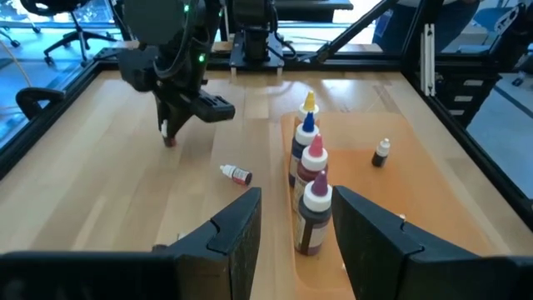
Input: As the gripper's camera sees it, which way, up or down, to aim at the bottle at (313, 216)?
Output: down
Input: How much do the fingers need to go left or right to get in line with the bottle at (313, 216)?
Output: right: 1.3 inches
Input: What is the depth value of the bottle at (313, 216)?
Output: 10.2 inches
